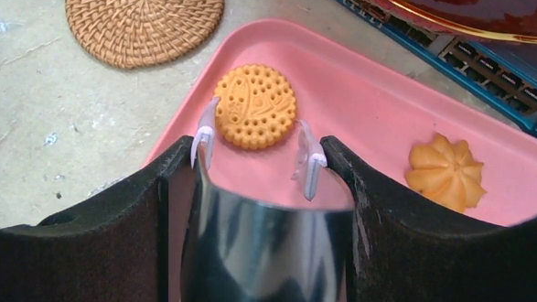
The pink tray at column 364, row 105, left or right of the fingertips, and how much, in inches?
right 2.4 inches

Moving forward 5 inches along where it's aimed, does the hand stay short of the pink tray at column 364, row 105? Yes or no?
no

From fingertips to the orange pastry at column 445, row 174, what's the distance, in inches?
4.6 inches

